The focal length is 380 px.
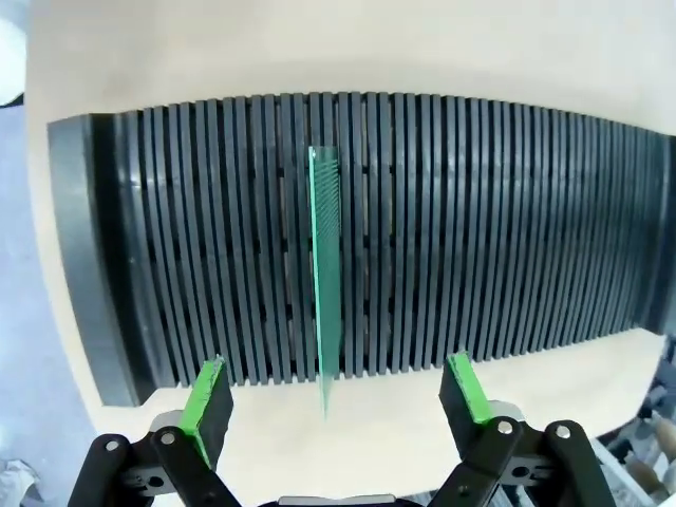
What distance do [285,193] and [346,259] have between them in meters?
0.051

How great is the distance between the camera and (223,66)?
0.653ft

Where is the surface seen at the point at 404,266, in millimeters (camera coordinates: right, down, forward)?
(40, 4, 227)

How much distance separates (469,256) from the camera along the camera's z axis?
227 mm

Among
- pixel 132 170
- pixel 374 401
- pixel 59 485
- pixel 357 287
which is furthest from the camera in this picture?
pixel 59 485

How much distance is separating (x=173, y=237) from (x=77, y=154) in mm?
72

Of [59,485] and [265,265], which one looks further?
[59,485]

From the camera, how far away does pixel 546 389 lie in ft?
0.956

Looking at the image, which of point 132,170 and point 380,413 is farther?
point 380,413

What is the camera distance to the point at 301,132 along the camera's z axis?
0.648 feet

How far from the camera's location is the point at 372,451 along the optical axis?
27.6cm

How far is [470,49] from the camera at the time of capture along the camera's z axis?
0.215 m

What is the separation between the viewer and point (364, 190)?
0.212 m

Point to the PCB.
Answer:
[325,286]

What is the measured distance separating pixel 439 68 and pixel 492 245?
0.118 metres

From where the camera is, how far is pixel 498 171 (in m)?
0.216

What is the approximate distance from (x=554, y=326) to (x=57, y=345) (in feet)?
4.712

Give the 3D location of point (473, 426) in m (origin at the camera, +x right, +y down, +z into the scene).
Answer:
(0.039, 0.048, 0.098)
